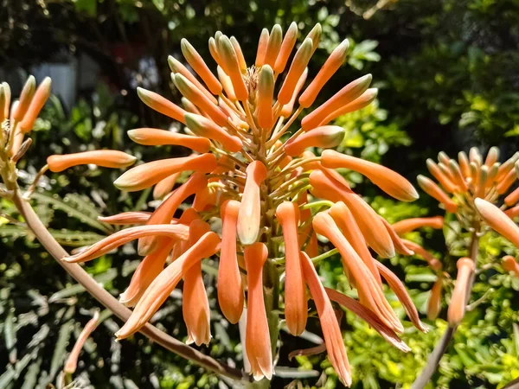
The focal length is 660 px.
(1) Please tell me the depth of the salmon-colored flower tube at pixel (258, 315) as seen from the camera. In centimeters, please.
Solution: 17.4 centimeters
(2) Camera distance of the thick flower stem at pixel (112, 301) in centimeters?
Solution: 21.5 centimeters
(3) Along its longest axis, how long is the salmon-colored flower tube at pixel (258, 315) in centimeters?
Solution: 3.6 centimeters
